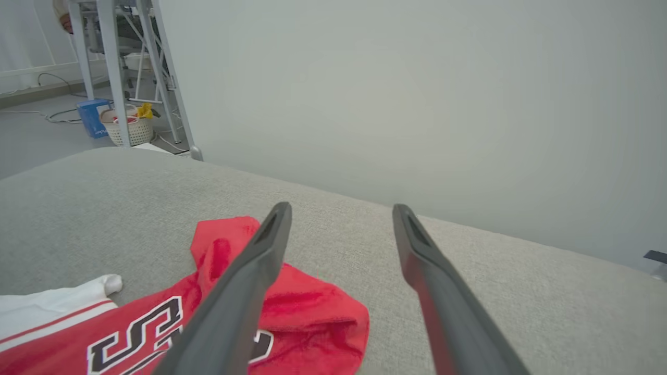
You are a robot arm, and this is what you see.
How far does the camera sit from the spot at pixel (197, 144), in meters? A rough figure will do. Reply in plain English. The spot at pixel (197, 144) sits 0.82 m from the camera.
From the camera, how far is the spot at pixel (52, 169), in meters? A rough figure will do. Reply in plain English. Measured from the camera, the spot at pixel (52, 169) is 0.45 m away.
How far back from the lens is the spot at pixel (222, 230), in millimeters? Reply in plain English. The camera sees the spot at pixel (222, 230) at a depth of 259 mm.
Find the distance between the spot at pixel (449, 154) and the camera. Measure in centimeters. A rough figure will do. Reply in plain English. The z-distance from the camera to the spot at pixel (449, 154) is 50 cm.
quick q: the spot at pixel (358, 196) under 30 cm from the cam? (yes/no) No.
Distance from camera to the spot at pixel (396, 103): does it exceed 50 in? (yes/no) No.
